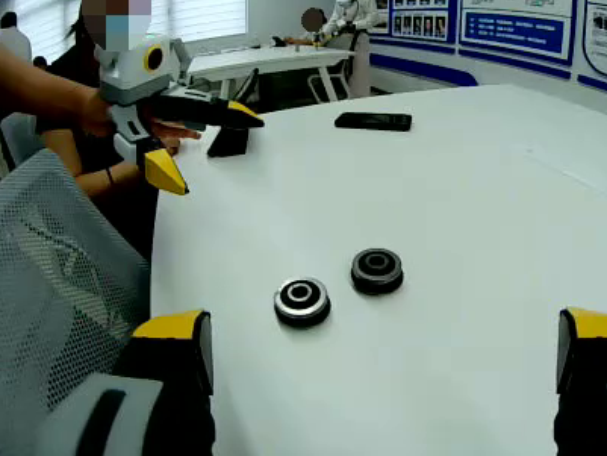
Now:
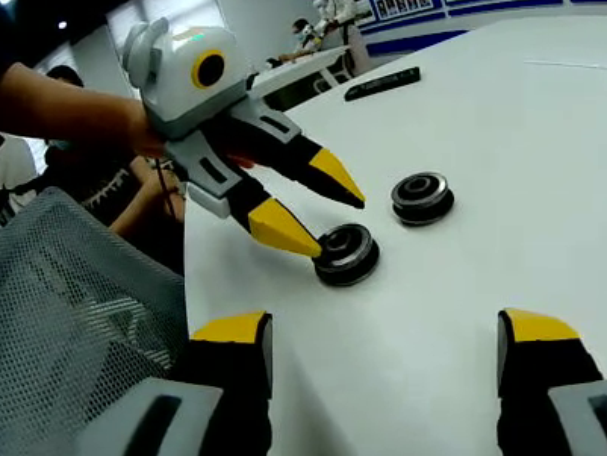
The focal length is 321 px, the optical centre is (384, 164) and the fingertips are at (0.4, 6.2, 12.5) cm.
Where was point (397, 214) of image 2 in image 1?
[352, 279]
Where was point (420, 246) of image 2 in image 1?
[366, 314]
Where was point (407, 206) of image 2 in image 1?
[364, 279]
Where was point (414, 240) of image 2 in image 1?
[362, 307]
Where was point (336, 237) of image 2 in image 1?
[299, 287]
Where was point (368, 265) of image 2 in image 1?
[319, 319]
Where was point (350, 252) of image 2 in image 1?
[308, 305]
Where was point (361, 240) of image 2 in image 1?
[318, 297]
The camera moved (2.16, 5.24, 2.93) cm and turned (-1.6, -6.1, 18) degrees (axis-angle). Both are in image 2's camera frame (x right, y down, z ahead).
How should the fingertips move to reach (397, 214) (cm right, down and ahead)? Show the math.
Same point in image 1: (352, 279)
Lens distortion: too large to triangulate
Depth by eye ≈ 23.0 cm
Right of the camera = (x − centre x) × depth / focal length = (397 − 384) × 23.0 / 321 = 0.9 cm
Down from the camera = (y − centre y) × depth / focal length = (214 − 164) × 23.0 / 321 = 3.6 cm
Offset = (right, down, depth) − fingertips = (0.9, 3.6, 23.0) − (0.4, 6.2, 12.5) = (0.5, -2.6, 10.5) cm
If I closed now, would that point be between the fingertips? no
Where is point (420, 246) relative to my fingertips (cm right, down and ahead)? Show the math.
Same point in image 1: (366, 314)
Lens distortion: too large to triangulate
Depth by eye ≈ 20.4 cm
Right of the camera = (x − centre x) × depth / focal length = (420 − 384) × 20.4 / 321 = 2.3 cm
Down from the camera = (y − centre y) × depth / focal length = (246 − 164) × 20.4 / 321 = 5.2 cm
Offset = (right, down, depth) − fingertips = (2.3, 5.2, 20.4) − (0.4, 6.2, 12.5) = (1.9, -1.0, 7.9) cm
If I closed now, would that point be between the fingertips? no
